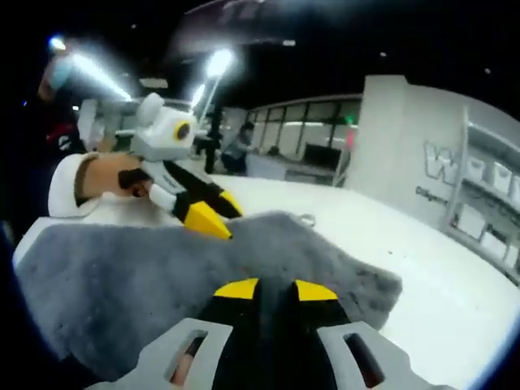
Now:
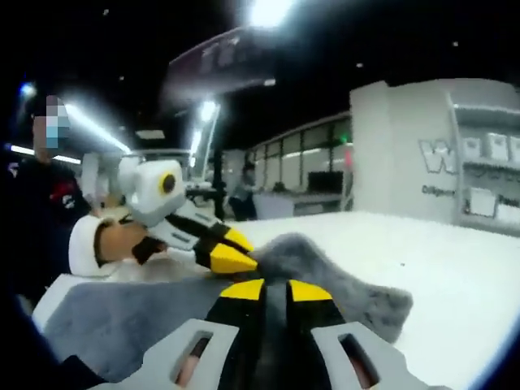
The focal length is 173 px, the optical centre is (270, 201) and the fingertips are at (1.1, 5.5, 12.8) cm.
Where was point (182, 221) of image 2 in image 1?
[178, 170]
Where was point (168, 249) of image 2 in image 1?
[153, 186]
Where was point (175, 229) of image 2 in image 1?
[166, 173]
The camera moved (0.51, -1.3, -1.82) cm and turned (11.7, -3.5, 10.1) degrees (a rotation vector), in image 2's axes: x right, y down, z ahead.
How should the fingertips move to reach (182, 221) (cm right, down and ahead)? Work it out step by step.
Match in image 1: (178, 170)
Lens distortion: too large to triangulate
Estimated depth: about 22.0 cm
Right of the camera: about -12.4 cm
Down from the camera: about 2.8 cm
Offset = (right, down, depth) - fingertips = (-12.4, 2.8, 22.0) - (1.1, 5.5, 12.8) = (-13.5, -2.7, 9.2) cm
Between the fingers? no
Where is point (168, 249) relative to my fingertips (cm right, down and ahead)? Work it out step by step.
Match in image 1: (153, 186)
Lens distortion: too large to triangulate
Estimated depth: about 17.5 cm
Right of the camera: about -12.2 cm
Down from the camera: about 5.6 cm
Offset = (right, down, depth) - fingertips = (-12.2, 5.6, 17.5) - (1.1, 5.5, 12.8) = (-13.3, 0.1, 4.7) cm
Between the fingers? no
